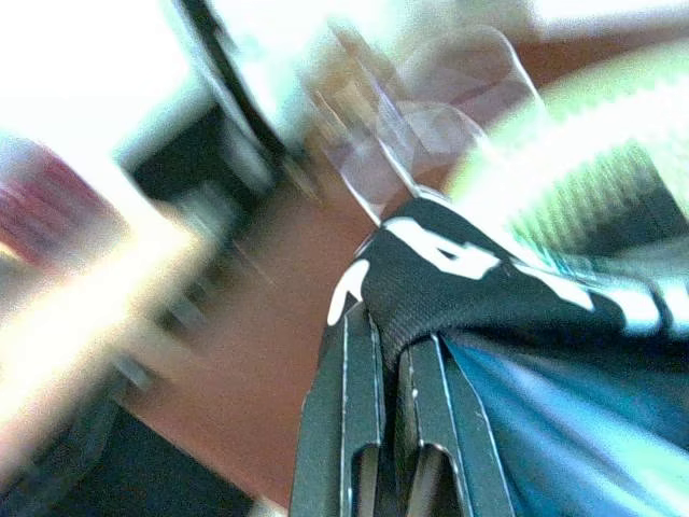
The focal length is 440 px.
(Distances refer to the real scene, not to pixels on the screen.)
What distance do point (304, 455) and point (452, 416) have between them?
0.02m

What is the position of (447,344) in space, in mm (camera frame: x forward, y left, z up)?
(84, -19, -17)

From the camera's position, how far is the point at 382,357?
0.08m

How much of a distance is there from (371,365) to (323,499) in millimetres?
23

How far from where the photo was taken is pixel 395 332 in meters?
0.08

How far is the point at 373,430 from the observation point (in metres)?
0.07

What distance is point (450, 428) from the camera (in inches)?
2.57

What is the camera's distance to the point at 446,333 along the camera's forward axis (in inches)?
3.39

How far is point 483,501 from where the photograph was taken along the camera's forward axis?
0.201 ft

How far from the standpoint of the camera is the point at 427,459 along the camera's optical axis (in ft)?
0.21

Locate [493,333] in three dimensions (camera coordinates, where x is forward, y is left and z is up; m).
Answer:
(0.089, -0.030, -0.016)

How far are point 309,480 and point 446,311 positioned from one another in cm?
4.1

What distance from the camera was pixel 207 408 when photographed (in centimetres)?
37.0

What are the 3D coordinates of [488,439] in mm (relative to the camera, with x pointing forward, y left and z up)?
(65, -21, -28)

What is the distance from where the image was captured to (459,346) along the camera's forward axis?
8.8 cm
